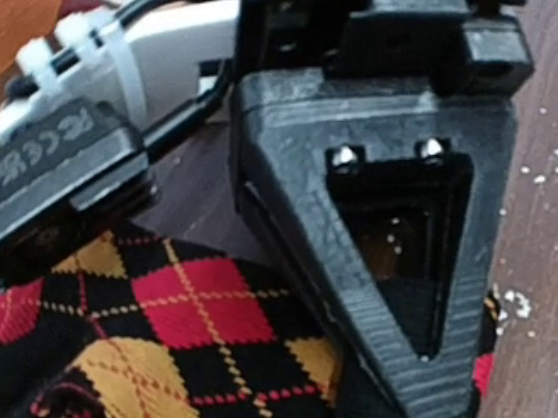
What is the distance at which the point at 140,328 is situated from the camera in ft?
0.540

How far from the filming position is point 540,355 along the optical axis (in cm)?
14.7

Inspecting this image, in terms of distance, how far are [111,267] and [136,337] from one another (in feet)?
0.106

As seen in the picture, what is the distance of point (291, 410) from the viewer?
0.141m

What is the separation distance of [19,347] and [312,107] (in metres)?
0.123

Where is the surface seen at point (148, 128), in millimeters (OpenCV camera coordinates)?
(-34, -21, 146)

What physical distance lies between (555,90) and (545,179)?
6.7 centimetres

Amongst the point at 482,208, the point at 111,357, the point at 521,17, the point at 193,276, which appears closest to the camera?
the point at 482,208

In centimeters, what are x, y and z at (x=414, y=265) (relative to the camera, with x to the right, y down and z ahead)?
(3.5, 1.5, 14.6)

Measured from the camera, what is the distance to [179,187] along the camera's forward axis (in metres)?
0.236

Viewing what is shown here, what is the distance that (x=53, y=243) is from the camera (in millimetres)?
135

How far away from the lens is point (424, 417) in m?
0.118

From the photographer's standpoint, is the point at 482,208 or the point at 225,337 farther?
the point at 225,337

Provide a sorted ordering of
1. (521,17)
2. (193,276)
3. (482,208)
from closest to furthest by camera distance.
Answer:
(482,208) < (193,276) < (521,17)

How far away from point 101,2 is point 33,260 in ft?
0.987

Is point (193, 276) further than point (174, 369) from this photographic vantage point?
Yes

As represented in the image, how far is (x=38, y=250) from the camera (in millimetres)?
133

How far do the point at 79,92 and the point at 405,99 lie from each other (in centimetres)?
7.7

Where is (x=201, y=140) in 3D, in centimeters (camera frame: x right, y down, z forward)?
(-3.5, -3.1, 25.9)

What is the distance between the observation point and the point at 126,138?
0.130 metres

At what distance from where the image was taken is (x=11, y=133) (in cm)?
12.8

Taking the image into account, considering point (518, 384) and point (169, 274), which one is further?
point (169, 274)
